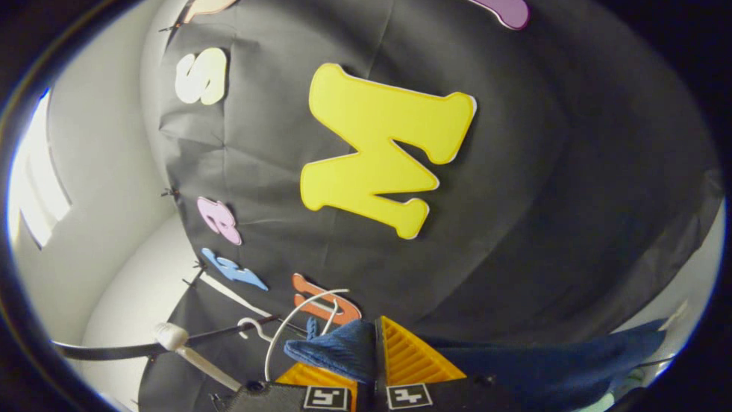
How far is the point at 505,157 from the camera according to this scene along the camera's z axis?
35.6 cm

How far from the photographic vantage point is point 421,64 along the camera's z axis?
32.2 centimetres

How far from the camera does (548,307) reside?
1.669 feet

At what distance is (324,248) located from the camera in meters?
0.618

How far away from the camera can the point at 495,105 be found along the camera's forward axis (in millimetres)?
317

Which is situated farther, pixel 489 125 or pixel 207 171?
pixel 207 171

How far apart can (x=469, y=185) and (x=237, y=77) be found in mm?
589

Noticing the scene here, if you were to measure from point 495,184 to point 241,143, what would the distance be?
1.938 feet

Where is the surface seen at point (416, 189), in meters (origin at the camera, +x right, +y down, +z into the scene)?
(0.096, -0.037, 0.445)

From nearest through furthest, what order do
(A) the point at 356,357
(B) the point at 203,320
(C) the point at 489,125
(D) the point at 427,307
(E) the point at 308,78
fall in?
(A) the point at 356,357 < (C) the point at 489,125 < (E) the point at 308,78 < (D) the point at 427,307 < (B) the point at 203,320

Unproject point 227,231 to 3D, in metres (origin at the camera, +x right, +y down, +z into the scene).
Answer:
(-0.486, 0.093, 0.734)

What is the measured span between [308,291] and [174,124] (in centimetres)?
82.2

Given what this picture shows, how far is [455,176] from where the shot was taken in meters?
0.411

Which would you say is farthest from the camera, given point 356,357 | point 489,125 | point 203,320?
point 203,320

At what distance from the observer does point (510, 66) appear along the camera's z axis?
269 mm

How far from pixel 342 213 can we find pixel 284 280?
42.8 centimetres

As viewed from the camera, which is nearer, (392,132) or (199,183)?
(392,132)

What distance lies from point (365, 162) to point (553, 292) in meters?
0.634

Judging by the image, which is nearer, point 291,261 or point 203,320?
point 291,261

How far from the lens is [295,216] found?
0.589 m

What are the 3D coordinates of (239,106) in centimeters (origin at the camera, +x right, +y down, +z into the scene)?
(-30.9, -28.5, 48.5)

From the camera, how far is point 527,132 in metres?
0.317

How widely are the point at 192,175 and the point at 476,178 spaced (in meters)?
0.862
